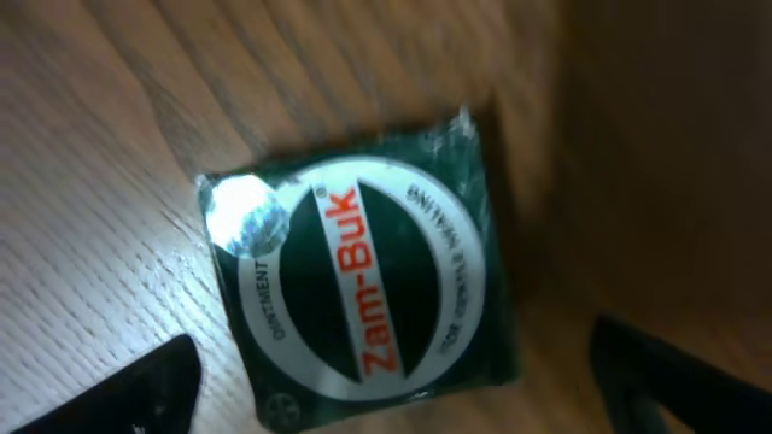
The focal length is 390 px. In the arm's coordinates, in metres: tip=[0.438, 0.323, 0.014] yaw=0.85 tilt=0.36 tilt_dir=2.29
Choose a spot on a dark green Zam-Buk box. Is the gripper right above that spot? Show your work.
Dark green Zam-Buk box: at (361, 289)
Spot straight below the gripper: (381, 359)
Error right in the image ~ -0.005 m
Error up in the image ~ 0.019 m
Image right, in the arm's axes = (cos(yaw), sin(yaw)) = (cos(0.85), sin(0.85)) = (0.660, 0.751)
Image up, in the arm's axes = (-sin(yaw), cos(yaw)) = (-0.751, 0.660)
Move = error right * image right + error up * image up = -0.005 * (0.660, 0.751) + 0.019 * (-0.751, 0.660) = (-0.018, 0.009) m
New position = tip + move = (0.438, 0.323) + (-0.018, 0.009) = (0.420, 0.332) m
Distance to move = sqrt((-0.018)**2 + 0.009**2) = 0.02012 m
Lined up (within 0.02 m)? 0.02012 >= 0.02, so no
